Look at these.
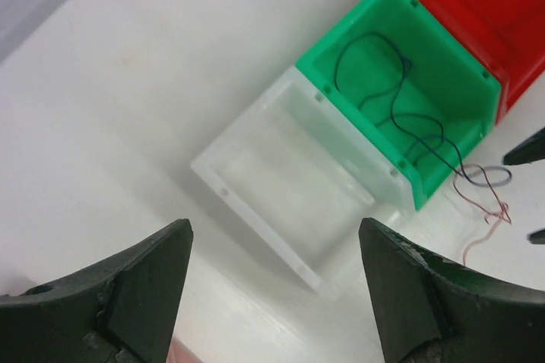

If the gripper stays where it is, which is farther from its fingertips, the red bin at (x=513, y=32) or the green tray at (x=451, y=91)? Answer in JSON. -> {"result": "red bin"}
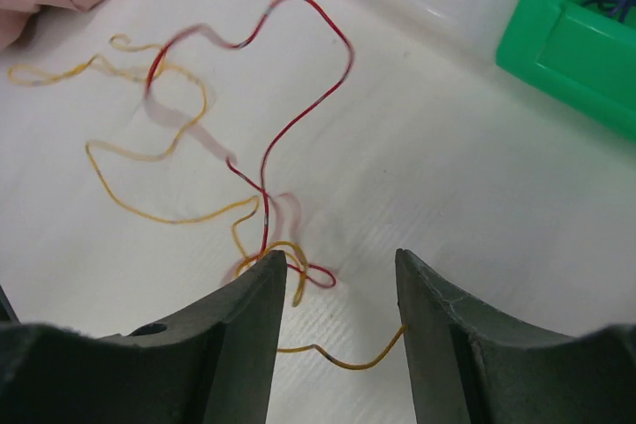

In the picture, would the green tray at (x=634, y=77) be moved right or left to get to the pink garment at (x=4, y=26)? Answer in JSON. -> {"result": "left"}
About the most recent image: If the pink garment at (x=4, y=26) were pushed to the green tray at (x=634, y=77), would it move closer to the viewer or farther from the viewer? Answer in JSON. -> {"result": "closer"}
